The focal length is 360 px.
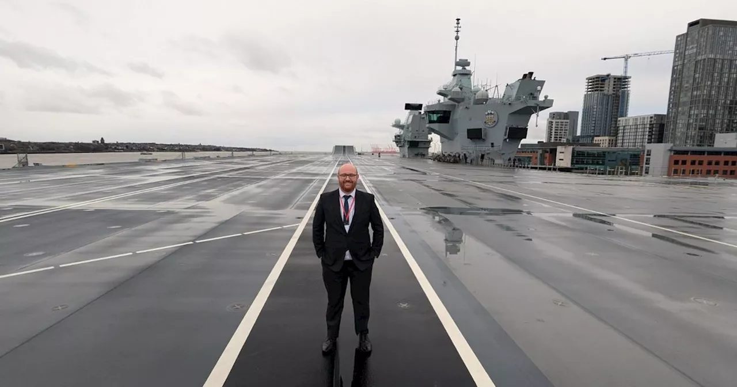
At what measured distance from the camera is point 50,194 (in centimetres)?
1545

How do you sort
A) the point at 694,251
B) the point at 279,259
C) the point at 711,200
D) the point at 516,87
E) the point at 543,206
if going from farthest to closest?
the point at 516,87 → the point at 711,200 → the point at 543,206 → the point at 694,251 → the point at 279,259

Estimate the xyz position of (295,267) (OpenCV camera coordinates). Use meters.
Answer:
(-1.31, 1.32, 6.43)

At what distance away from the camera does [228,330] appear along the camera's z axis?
4.16 meters

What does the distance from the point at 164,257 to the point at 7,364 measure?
349 centimetres

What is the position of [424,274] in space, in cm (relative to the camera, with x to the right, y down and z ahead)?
(95, 138, 617)

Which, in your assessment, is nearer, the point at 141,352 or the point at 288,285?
the point at 141,352

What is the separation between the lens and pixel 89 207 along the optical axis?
40.5ft

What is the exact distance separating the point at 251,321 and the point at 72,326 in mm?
2050

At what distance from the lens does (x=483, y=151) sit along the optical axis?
57406 millimetres

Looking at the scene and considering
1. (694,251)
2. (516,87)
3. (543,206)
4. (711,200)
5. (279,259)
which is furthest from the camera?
(516,87)

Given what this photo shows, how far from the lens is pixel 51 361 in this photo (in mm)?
3512

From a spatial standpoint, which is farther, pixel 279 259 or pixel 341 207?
pixel 279 259

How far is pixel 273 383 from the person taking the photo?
3.24m

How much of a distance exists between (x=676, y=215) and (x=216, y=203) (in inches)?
689

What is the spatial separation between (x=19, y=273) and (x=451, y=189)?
60.2 feet

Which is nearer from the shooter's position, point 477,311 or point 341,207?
point 341,207

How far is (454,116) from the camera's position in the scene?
65.7 metres

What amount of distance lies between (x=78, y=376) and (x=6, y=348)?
1.18 meters

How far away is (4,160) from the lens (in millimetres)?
40594

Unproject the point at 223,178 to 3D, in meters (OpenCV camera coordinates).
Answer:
(-10.09, -1.02, 25.12)

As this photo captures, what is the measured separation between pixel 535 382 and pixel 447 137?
67008 millimetres

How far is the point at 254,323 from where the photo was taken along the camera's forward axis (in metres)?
4.31
